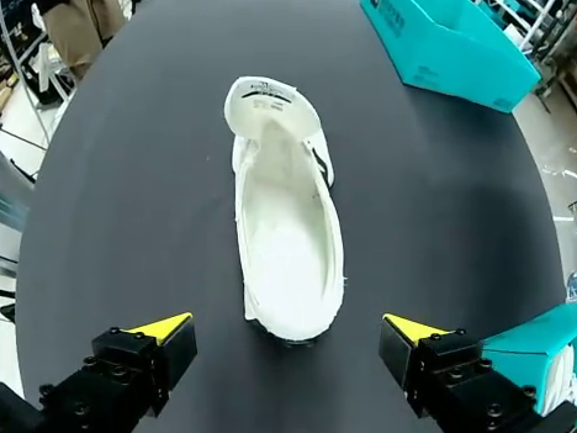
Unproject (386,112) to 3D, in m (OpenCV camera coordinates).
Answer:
(0.149, -0.159, 0.354)

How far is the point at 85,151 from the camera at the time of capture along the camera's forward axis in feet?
1.027

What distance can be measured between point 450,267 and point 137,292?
0.377 meters

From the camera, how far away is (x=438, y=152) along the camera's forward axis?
13.19 inches

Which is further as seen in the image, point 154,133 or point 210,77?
point 210,77

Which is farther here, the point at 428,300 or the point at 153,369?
the point at 428,300

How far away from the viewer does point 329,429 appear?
8.21 inches

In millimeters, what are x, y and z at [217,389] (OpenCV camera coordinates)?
(-75, 180, 221)

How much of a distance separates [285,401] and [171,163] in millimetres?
312

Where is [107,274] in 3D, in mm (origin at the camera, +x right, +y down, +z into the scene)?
(-220, 69, 254)

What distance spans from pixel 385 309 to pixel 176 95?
1.366ft

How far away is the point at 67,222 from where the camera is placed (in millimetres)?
272

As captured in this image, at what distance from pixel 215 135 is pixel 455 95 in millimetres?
442

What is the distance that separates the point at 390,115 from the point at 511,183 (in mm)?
256

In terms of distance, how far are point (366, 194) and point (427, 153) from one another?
0.422 feet

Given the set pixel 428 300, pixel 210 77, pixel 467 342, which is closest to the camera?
pixel 467 342

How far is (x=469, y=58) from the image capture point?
29.4cm

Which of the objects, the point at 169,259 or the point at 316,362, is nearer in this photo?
the point at 316,362

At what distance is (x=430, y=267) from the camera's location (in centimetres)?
27.6

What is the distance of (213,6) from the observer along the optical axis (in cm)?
47.6

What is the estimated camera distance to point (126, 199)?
0.287m

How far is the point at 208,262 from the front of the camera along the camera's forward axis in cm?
26.7

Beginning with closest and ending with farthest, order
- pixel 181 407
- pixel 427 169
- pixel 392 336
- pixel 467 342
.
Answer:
pixel 467 342 → pixel 392 336 → pixel 181 407 → pixel 427 169
